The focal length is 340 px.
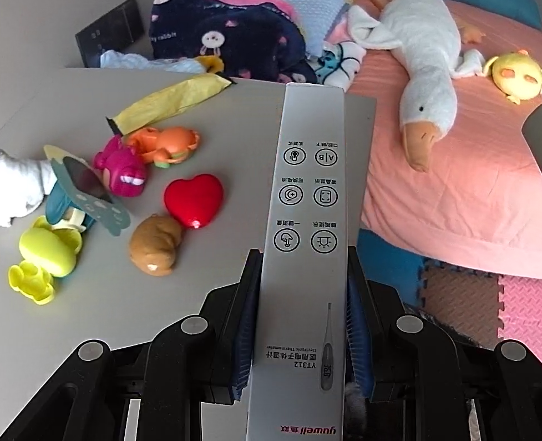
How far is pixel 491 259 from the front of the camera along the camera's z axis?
35.45 inches

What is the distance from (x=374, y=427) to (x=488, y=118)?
0.87m

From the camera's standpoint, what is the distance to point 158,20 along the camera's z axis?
54.4 centimetres

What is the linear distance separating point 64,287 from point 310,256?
8.94 inches

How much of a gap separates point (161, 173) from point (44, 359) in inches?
7.66

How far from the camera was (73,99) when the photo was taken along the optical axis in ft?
1.28

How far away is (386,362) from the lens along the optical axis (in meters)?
0.07

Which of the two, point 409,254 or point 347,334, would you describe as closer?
point 347,334

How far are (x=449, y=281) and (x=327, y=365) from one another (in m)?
1.06

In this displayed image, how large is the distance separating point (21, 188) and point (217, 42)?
410 mm

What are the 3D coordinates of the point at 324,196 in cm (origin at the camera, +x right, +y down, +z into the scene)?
(1.8, -0.8, 11.4)

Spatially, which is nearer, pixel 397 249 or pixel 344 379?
pixel 344 379

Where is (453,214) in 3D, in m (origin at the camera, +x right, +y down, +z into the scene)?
(0.476, -0.007, 0.810)

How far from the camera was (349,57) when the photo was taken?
0.81 m

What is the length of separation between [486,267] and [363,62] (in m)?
0.76

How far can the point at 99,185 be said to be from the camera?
0.27 meters

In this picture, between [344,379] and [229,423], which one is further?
[229,423]

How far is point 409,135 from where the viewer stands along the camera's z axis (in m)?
0.68

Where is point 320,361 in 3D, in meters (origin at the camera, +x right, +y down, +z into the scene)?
(0.013, 0.040, 0.091)

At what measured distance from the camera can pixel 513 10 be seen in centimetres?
120.6

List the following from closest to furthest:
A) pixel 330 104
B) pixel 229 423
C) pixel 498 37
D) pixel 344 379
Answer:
1. pixel 344 379
2. pixel 330 104
3. pixel 229 423
4. pixel 498 37

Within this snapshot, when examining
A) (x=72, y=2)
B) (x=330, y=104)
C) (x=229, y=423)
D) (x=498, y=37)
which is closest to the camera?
(x=330, y=104)

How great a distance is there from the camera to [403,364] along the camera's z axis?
7.0cm
